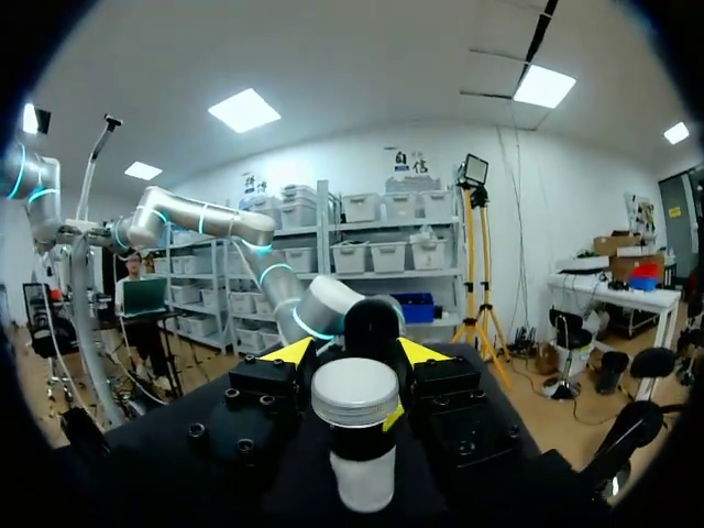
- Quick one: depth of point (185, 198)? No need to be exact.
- ~21 inches.
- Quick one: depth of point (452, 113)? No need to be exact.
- ~78 inches.
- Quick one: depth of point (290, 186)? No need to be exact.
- ~78 inches.
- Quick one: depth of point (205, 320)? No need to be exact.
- ~85 inches.
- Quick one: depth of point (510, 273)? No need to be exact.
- ~80 inches.
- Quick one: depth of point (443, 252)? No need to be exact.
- ~69 inches.
